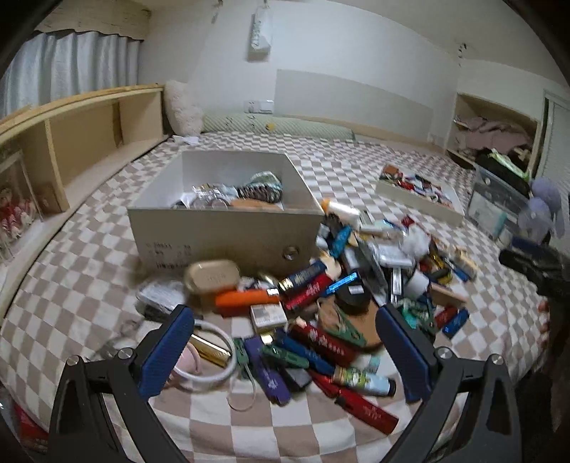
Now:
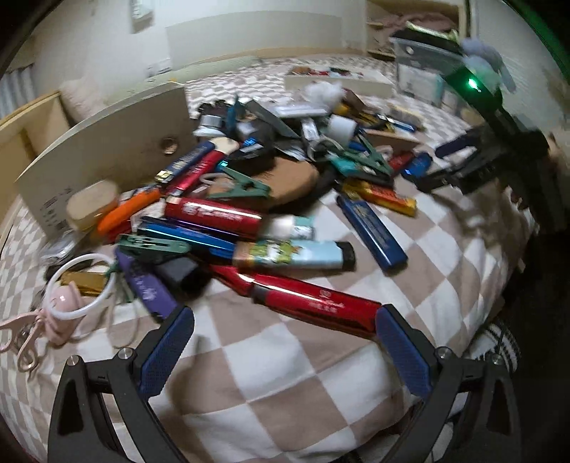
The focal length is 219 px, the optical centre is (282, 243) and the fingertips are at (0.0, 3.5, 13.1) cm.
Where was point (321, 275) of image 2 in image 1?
[374, 396]
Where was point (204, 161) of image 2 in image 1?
[316, 282]
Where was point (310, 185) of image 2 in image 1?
[386, 337]
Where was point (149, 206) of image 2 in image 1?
[268, 306]
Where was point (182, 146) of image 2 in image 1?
[300, 256]
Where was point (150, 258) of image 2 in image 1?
[279, 362]
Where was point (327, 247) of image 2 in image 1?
[383, 382]
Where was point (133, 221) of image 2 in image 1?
[252, 312]
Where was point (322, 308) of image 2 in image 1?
[370, 415]
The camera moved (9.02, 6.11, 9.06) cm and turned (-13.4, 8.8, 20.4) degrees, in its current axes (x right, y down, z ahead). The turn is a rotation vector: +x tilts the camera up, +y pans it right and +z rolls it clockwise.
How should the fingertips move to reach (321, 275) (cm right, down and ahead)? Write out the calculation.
In image 1: (374, 396)
Lens distortion: too large to triangulate
Depth ≈ 14.3 cm
Right of the camera = (x − centre x) × depth ÷ focal length = (321 − 282) × 14.3 ÷ 219 = 2.5 cm
Down from the camera = (y − centre y) × depth ÷ focal length = (275 − 243) × 14.3 ÷ 219 = 2.1 cm
Offset = (right, down, depth) − fingertips = (2.5, 2.1, 14.3) − (0.0, 3.5, 13.1) = (2.5, -1.4, 1.2) cm
Between the fingers? no
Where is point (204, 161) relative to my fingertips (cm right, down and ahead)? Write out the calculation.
In image 1: (316, 282)
Lens distortion: too large to triangulate
Depth ≈ 20.8 cm
Right of the camera ≈ -8.2 cm
Down from the camera ≈ -8.6 cm
Offset = (right, down, depth) − fingertips = (-8.2, -8.6, 20.8) − (0.0, 3.5, 13.1) = (-8.2, -12.1, 7.7) cm
Between the fingers? no
